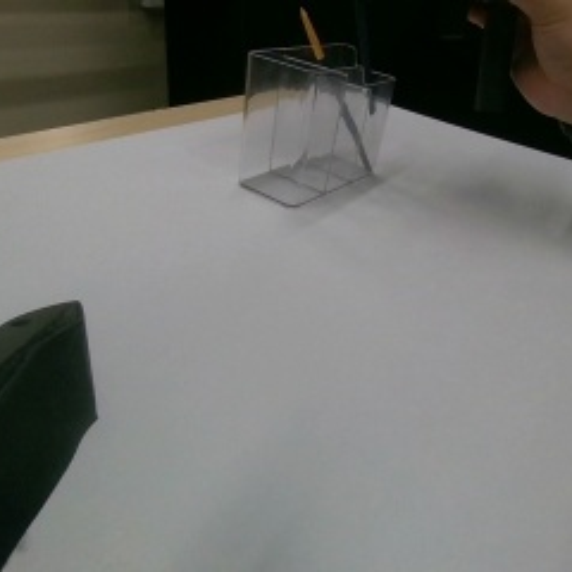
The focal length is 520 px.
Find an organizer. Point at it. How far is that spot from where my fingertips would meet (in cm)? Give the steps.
Where the fingertips would meet: at (333, 320), depth ≈ 11.4 cm
Organizer: at (308, 132), depth ≈ 36.4 cm
Ahead = object depth − fingertip depth = 36.4 − 11.4 = 25.0 cm
Right of the fingertips ≈ 0.4 cm
Down from the fingertips ≈ -11.6 cm
Straight-line distance = √(ahead² + right² + down²) = √(25.0² + 0.4² + (-11.6)²) = 27.6 cm
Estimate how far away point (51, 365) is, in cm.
7.8
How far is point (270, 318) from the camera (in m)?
0.277
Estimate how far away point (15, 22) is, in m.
1.415
